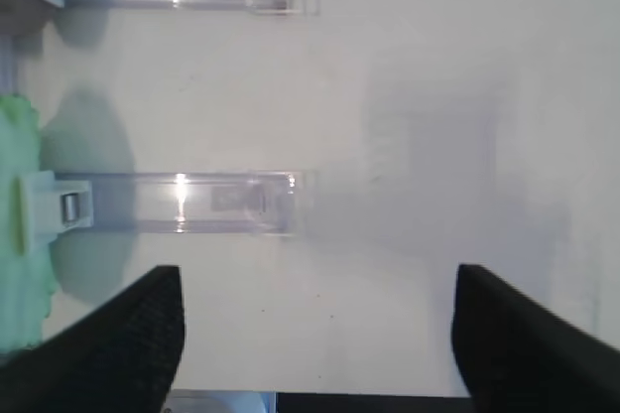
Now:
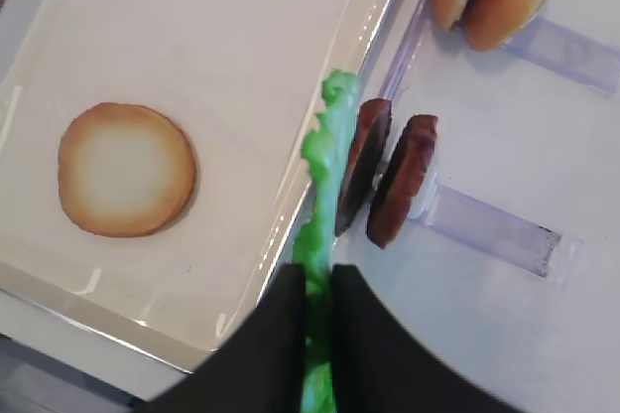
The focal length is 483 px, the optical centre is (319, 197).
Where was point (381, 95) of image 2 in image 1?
out of view
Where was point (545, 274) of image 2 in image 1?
[293, 6]
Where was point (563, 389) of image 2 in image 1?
[364, 138]
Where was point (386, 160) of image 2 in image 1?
out of view
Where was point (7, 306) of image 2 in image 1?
out of view
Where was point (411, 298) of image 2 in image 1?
[144, 103]
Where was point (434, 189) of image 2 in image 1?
out of view
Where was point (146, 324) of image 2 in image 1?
out of view
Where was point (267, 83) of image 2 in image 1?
out of view
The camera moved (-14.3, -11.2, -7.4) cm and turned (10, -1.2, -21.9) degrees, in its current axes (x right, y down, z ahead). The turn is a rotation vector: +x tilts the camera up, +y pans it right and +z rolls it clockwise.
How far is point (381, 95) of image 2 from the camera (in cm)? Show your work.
Match in image 1: out of view, so can't triangulate
Estimated depth ≈ 36.9 cm
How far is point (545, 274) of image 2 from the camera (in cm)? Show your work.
Match in image 1: (293, 6)
Lens distortion: small
Corrected for the turn = (293, 6) rotated by (-10, 1.2, 21.9) degrees = (358, 102)
Parallax in x = 358 - 545 = -187 px
Pixels from centre = 358 - 319 = 39 px
Depth = (focal length × move right - pixels from centre × move ahead) / parallax = (483 × (-14.3) - 39 × (-7.4)) / (-187) = (-6906.9 - (-288.6)) / (-187) = -6618.3 / (-187) = 35.4 cm
